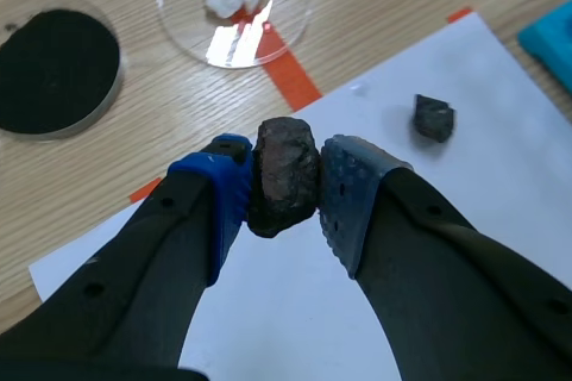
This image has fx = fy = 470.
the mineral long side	3.4 centimetres.
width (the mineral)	1.8 centimetres.
